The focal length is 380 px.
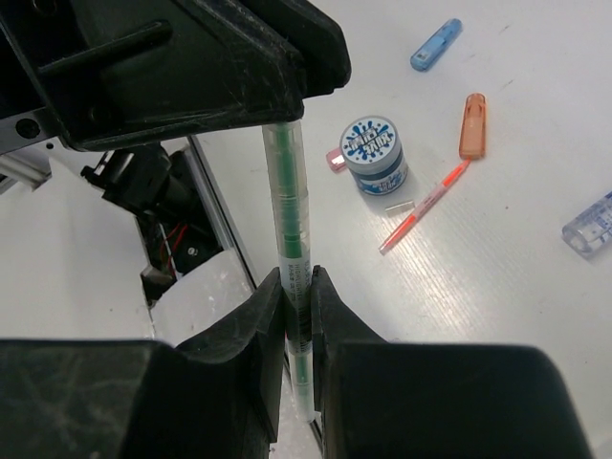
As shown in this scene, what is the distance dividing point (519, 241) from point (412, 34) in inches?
12.68

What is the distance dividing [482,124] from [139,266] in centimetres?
48.9

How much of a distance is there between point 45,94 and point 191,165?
47.3cm

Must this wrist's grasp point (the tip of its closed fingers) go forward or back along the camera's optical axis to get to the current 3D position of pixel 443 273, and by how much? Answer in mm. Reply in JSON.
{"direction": "forward", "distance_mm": 241}

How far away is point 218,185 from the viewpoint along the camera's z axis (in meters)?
0.543

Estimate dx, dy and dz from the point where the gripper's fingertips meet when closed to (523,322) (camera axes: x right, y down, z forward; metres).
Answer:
(0.202, 0.071, 0.199)

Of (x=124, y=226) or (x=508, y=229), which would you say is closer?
(x=508, y=229)

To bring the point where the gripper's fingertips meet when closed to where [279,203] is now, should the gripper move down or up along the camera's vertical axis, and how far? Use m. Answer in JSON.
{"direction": "up", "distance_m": 0.026}

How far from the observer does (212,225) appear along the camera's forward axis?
513 mm

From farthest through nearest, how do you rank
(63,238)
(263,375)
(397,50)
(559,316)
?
(63,238) > (397,50) > (559,316) > (263,375)

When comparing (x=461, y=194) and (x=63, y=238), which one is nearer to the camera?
(x=461, y=194)

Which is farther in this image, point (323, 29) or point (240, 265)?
point (240, 265)

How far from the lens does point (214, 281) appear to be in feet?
1.559

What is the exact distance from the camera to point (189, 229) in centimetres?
51.9

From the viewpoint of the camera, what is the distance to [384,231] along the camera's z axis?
42.8 centimetres

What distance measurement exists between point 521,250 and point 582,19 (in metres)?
0.296

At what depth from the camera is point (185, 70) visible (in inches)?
3.67

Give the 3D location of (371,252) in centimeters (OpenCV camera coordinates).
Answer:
(6.5, 2.9, 42.5)

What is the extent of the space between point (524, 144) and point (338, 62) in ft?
1.295

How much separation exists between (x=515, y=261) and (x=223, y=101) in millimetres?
362

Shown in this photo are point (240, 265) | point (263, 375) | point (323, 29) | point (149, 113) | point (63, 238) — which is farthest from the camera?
point (63, 238)

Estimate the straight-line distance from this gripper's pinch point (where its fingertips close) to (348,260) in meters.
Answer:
0.286

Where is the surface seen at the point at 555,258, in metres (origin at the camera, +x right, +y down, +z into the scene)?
(0.232, 0.031, 0.358)

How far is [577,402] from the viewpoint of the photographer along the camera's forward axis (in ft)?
1.024

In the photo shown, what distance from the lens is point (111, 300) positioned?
1.749 ft

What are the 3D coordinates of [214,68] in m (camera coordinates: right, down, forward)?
(-0.023, -0.037, 0.088)

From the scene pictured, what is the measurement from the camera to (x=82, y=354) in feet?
0.109
